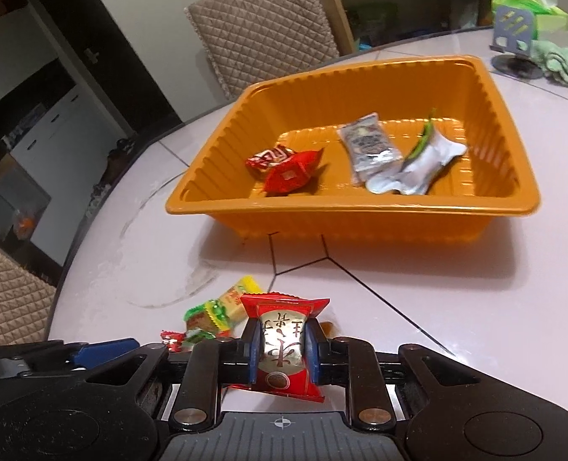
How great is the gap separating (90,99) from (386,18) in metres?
2.70

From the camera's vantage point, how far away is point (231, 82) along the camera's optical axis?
3.389ft

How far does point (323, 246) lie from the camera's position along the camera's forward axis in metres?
0.26

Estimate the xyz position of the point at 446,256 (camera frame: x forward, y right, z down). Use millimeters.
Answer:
(209, 119, 18)

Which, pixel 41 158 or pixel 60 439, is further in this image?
pixel 41 158

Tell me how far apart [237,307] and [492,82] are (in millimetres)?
291

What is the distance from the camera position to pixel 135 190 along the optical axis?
0.46 metres

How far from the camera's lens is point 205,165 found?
0.941 ft

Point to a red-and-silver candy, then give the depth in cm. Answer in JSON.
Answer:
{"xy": [283, 321], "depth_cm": 13.5}

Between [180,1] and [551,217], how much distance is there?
1.35 metres

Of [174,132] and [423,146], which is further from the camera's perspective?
[174,132]

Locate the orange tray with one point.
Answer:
[367, 212]

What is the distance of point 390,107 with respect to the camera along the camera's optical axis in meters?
0.32

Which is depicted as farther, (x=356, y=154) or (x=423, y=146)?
(x=356, y=154)

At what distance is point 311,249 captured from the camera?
26.0cm

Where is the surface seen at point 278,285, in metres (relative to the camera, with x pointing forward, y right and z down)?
(0.249, -0.004, 0.044)

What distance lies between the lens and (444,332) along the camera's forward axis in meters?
0.18

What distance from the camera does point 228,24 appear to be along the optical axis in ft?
2.93

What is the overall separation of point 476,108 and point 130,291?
40.0 centimetres
